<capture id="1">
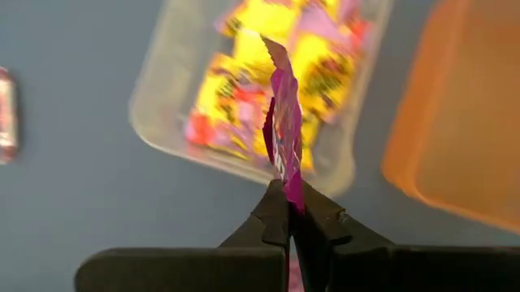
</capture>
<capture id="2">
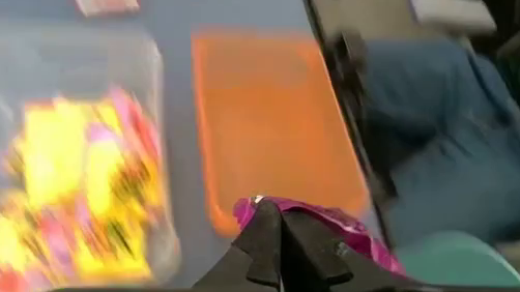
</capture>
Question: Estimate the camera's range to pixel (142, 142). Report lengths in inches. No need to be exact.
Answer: 11 in

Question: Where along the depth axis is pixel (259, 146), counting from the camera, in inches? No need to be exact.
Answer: 14 in

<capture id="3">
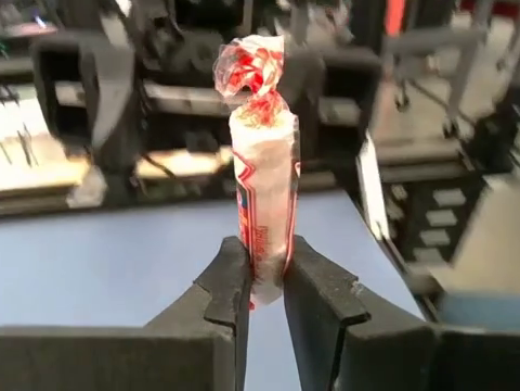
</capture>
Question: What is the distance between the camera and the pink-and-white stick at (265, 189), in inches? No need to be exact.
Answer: 3 in

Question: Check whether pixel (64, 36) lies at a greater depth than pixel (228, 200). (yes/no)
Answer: no

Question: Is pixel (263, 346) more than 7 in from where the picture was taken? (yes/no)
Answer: yes

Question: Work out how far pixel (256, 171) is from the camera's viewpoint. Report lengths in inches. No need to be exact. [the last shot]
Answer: 3 in

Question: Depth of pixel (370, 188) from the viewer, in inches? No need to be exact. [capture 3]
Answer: 20 in

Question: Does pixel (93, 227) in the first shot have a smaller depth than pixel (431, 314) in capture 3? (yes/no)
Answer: yes

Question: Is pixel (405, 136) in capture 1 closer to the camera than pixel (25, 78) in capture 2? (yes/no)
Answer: yes

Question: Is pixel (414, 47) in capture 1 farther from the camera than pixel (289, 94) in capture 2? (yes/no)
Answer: no

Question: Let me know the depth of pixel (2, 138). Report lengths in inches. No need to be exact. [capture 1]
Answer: 10 in

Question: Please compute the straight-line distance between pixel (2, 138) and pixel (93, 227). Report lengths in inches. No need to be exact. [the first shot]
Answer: 5 in

